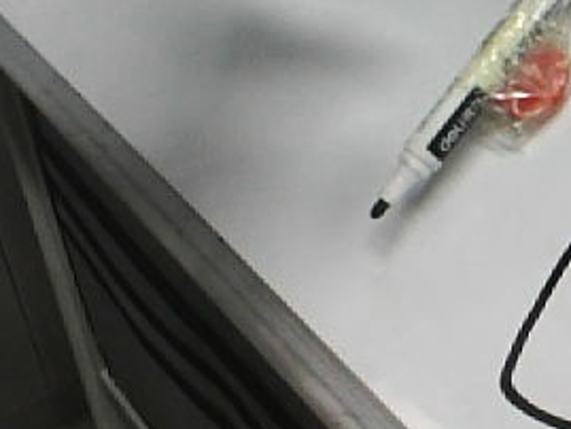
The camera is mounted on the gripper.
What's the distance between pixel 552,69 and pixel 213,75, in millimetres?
Roughly 172 mm
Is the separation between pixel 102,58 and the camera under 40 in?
Yes
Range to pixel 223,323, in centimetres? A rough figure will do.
Roughly 44 cm
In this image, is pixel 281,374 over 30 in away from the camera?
No
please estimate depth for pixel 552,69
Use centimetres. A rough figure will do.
Roughly 36 cm
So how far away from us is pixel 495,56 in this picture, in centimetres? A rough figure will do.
Roughly 36 cm
